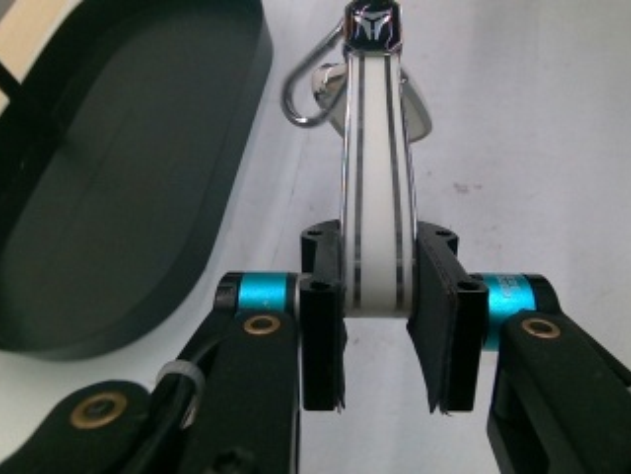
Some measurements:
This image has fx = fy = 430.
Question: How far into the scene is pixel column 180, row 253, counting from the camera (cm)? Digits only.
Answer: 22.3

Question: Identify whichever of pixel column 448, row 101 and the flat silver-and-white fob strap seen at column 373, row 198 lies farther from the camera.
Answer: pixel column 448, row 101

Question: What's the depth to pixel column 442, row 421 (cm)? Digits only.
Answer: 19.9

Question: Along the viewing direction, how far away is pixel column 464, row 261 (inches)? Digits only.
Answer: 9.1

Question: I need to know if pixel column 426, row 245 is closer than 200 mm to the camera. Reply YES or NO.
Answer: YES

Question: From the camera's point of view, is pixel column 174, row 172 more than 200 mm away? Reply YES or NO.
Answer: YES

